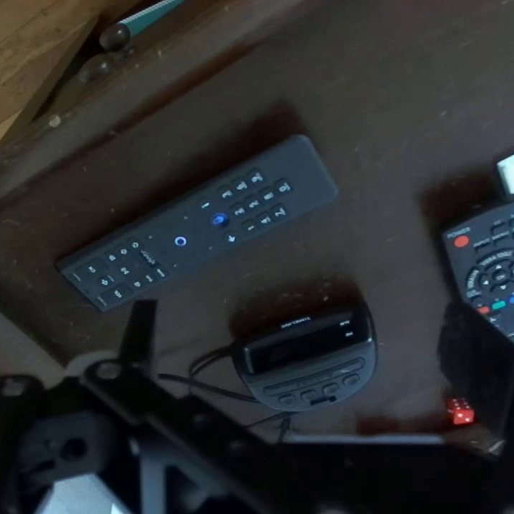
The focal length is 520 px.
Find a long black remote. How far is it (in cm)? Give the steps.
Position in the image: (273, 188)
Opposite edges: (81, 291), (322, 163)
Apparent size = √((322 - 81)² + (291 - 163)²) = 273 px
True size ≈ 16.6 cm
Distance = focal length × true size / apparent size = 520 × 16.6 / 273 = 31.6 cm
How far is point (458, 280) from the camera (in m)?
0.338
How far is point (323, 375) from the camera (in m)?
0.357
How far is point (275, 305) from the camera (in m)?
0.371
